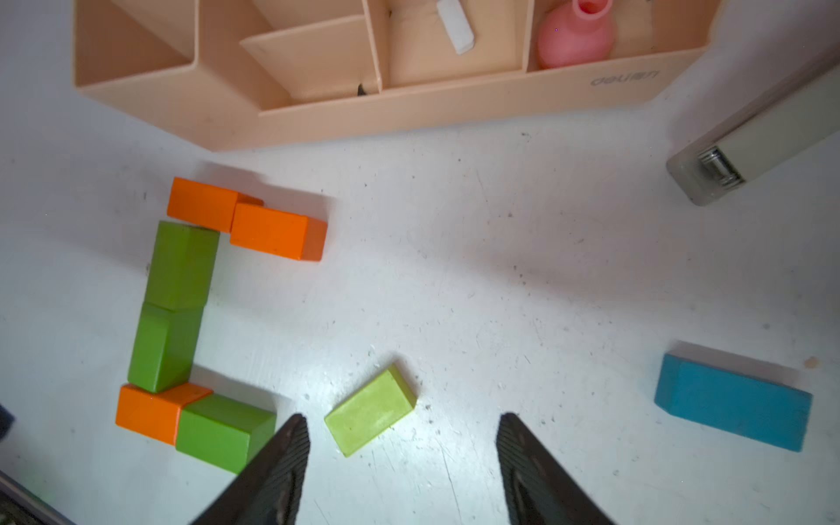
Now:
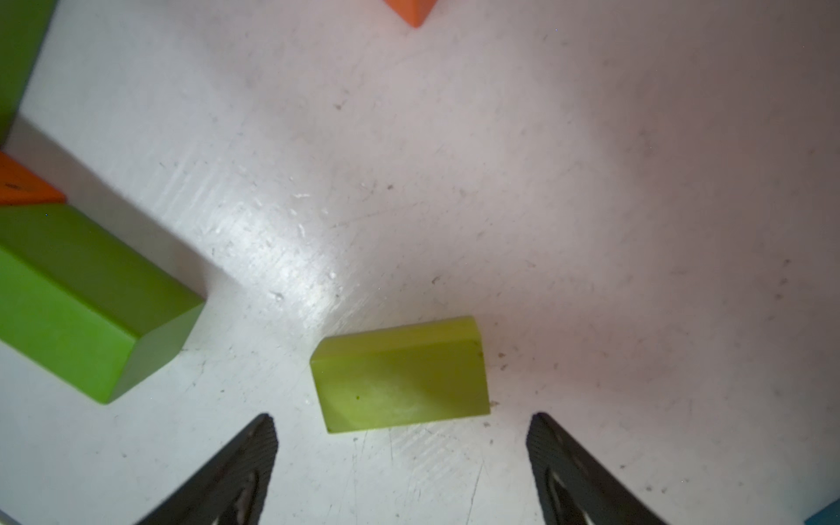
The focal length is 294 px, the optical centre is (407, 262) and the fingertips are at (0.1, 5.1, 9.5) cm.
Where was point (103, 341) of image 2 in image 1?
[237, 440]
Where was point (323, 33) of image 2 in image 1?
[289, 279]
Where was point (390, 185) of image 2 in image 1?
[334, 321]
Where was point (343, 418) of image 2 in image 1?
[348, 443]
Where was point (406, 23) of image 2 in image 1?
[316, 260]
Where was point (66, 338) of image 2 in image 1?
[222, 446]
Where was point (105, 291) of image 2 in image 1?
[234, 419]
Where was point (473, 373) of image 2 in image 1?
[395, 389]
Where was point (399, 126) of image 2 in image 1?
[328, 296]
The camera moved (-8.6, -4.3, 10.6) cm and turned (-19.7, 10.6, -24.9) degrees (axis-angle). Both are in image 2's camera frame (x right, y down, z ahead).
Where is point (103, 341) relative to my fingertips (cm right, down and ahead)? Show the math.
Match in image 1: (237, 440)
Lens distortion: small, but non-square pixels can throw off triangulation
Depth by eye ≈ 9.0 cm
Right of the camera = (x - centre x) · depth / focal length = (103 - 407) · 9.0 / 294 = -9.3 cm
Down from the camera = (y - centre y) · depth / focal length = (341 - 262) · 9.0 / 294 = 2.4 cm
Offset = (right, down, depth) - fingertips = (-9.3, 2.4, 9.0) - (0.1, 5.1, 9.5) = (-9.4, -2.7, -0.5) cm
Is that point where the fingertips would close? no
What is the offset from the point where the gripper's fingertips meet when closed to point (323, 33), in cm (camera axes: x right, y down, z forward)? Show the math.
Match in image 1: (289, 279)
Lens distortion: small
Without the rotation = (289, 279) rotated by (19.7, -10.6, 24.9) degrees = (238, 99)
Disparity in x = 238 - 323 = -85 px
Pixels from centre = 238 - 407 = -169 px
Depth = (focal length · move right - pixels from centre · move ahead) / disparity = (294 · (-8.6) - (-169) · 10.6) / (-85) = (-2528.4 - (-1791.4)) / (-85) = -737 / (-85) = 8.7 cm
Right of the camera ≈ -2.5 cm
Down from the camera ≈ -6.3 cm
Offset = (right, down, depth) - fingertips = (-2.5, -6.3, 8.7) - (0.1, 5.1, 9.5) = (-2.6, -11.4, -0.8) cm
Is that point where the fingertips would close? no
